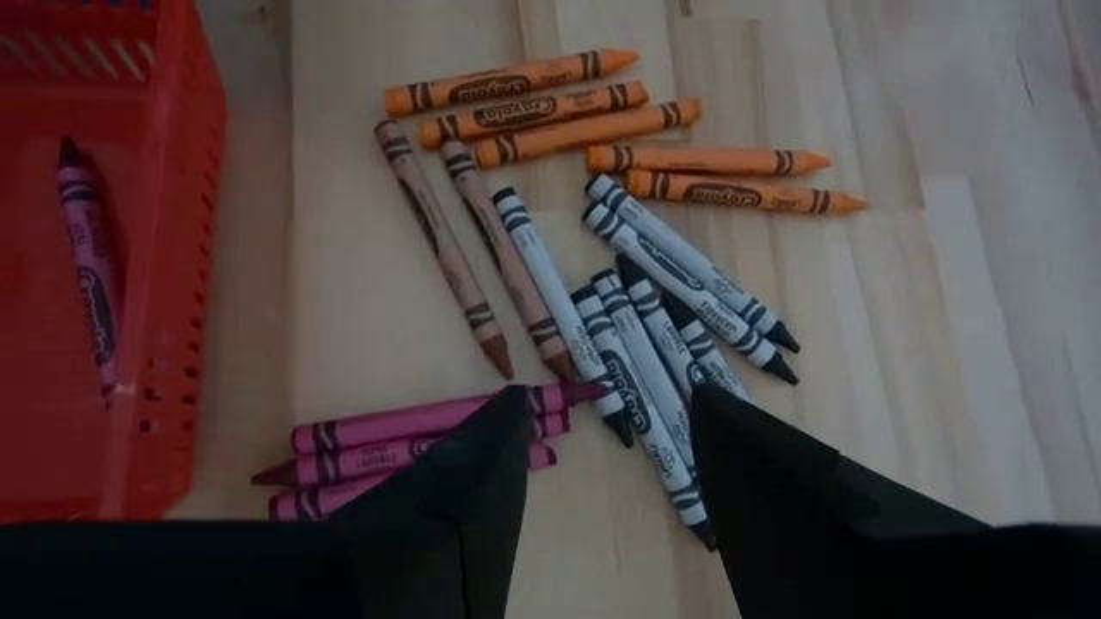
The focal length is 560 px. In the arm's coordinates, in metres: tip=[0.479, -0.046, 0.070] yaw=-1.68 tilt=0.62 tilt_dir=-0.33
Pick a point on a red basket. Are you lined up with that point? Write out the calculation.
Red basket: at (109, 74)
Where the gripper would land if it went straight down: (561, 424)
Gap right in the picture ≈ -0.139 m
Gap up in the picture ≈ 0.100 m
Picture right, in the arm's axes = (cos(yaw), sin(yaw)) = (cos(-1.68), sin(-1.68)) = (-0.109, -0.994)
Picture up, in the arm's axes = (-sin(yaw), cos(yaw)) = (0.994, -0.109)
Move = gap right × picture right + gap up × picture up = -0.139 × (-0.109, -0.994) + 0.100 × (0.994, -0.109) = (0.115, 0.127) m
New position = tip + move = (0.479, -0.046) + (0.115, 0.127) = (0.594, 0.081) m
Length of the move = √(0.115² + 0.127²) = 0.171 m
Lined up (within 0.02 m)? 0.171 ≥ 0.02, so no
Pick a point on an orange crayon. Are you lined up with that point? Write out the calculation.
Orange crayon: at (578, 67)
Where the gripper would land if it went straight down: (561, 424)
Gap right in the picture ≈ 0.006 m
Gap up in the picture ≈ 0.121 m
Picture right, in the arm's axes = (cos(yaw), sin(yaw)) = (cos(-1.68), sin(-1.68)) = (-0.109, -0.994)
Picture up, in the arm's axes = (-sin(yaw), cos(yaw)) = (0.994, -0.109)
Move = gap right × picture right + gap up × picture up = 0.006 × (-0.109, -0.994) + 0.121 × (0.994, -0.109) = (0.120, -0.019) m
New position = tip + move = (0.479, -0.046) + (0.120, -0.019) = (0.599, -0.065) m
Length of the move = √(0.120² + (-0.019)²) = 0.121 m
Lined up (within 0.02 m)? 0.121 ≥ 0.02, so no
